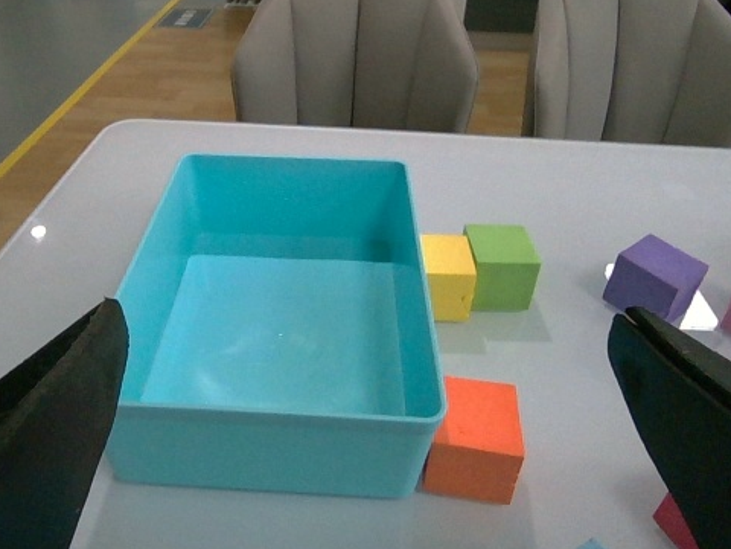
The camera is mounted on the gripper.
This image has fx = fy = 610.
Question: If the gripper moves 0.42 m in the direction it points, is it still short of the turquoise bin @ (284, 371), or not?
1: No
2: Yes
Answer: 1

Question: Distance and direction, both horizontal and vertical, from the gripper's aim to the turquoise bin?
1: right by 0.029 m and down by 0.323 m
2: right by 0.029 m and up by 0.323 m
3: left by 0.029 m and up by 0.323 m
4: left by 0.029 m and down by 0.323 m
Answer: 4

